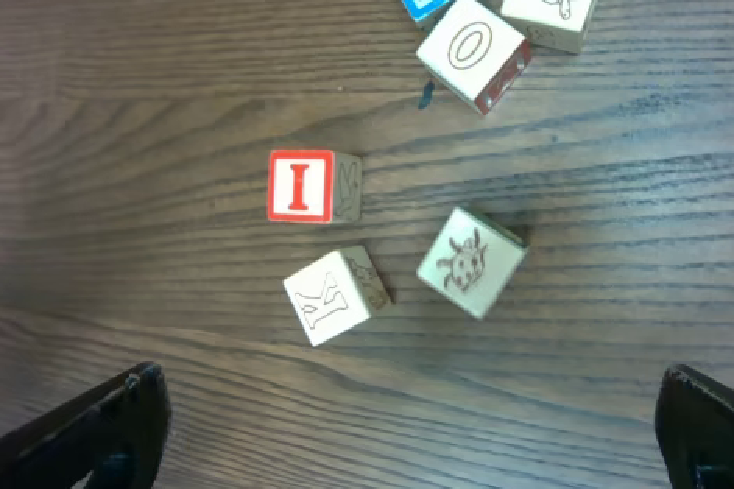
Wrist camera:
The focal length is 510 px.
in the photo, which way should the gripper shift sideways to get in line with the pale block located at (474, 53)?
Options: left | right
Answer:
right
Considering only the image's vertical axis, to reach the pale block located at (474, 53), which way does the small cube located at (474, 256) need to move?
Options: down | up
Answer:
up
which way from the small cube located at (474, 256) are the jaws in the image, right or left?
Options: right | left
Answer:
left
